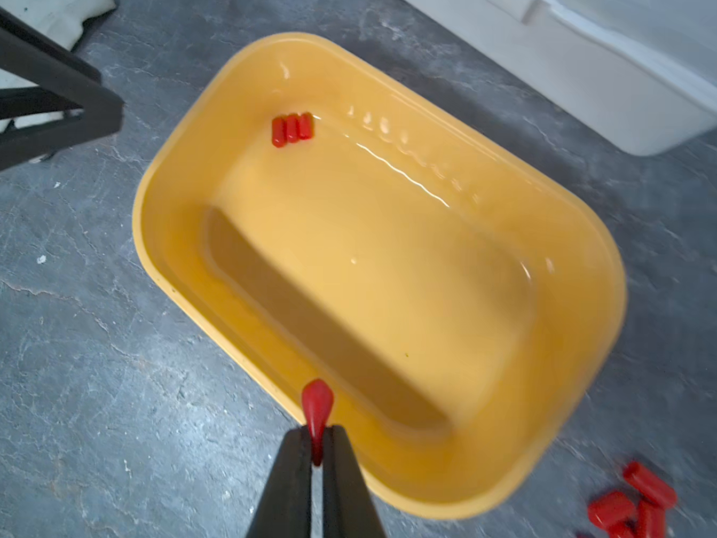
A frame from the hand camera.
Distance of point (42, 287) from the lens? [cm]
25.8 centimeters

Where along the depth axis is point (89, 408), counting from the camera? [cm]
24.6 centimeters

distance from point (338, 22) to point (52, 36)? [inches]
9.7 inches

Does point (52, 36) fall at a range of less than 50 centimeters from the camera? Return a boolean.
true

